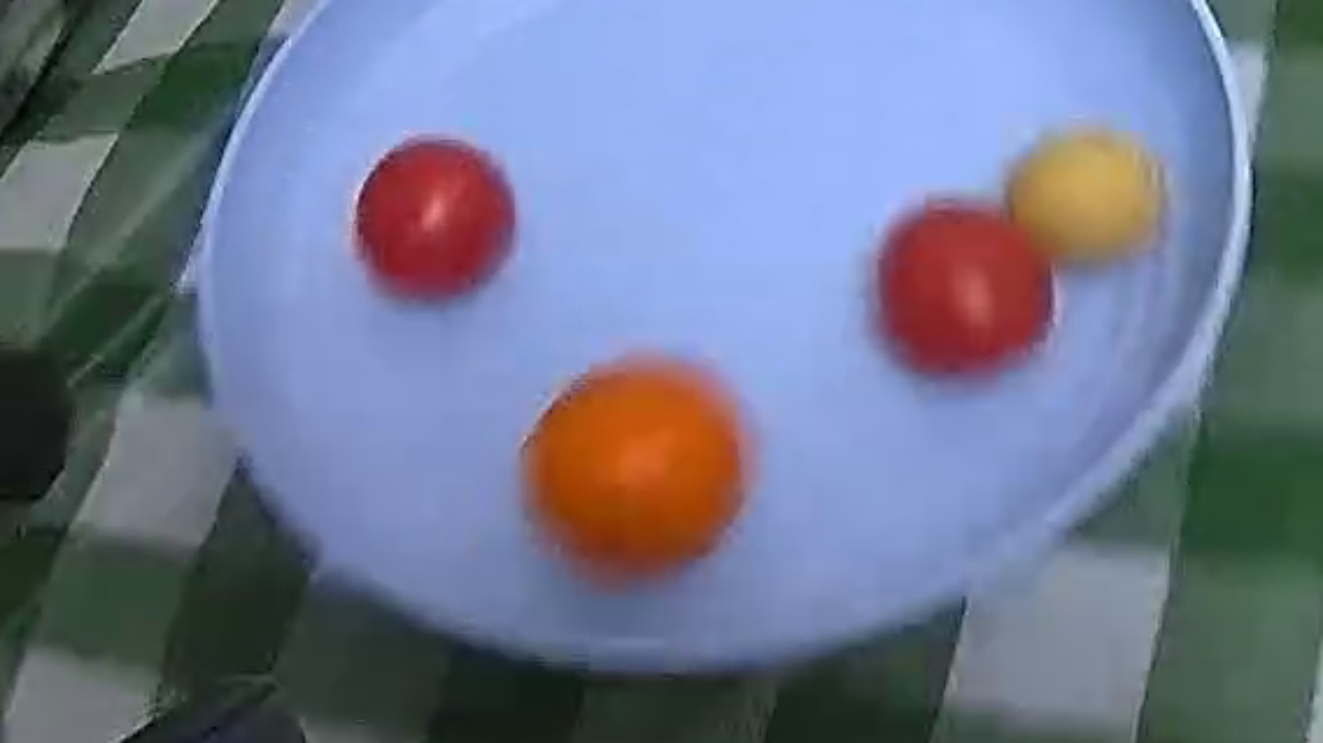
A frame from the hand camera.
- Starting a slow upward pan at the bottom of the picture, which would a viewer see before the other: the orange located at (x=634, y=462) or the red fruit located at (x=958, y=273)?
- the orange
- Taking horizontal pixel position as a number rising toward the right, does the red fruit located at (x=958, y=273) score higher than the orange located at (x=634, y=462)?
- yes
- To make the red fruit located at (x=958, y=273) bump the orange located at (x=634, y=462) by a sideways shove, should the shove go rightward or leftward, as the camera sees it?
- leftward
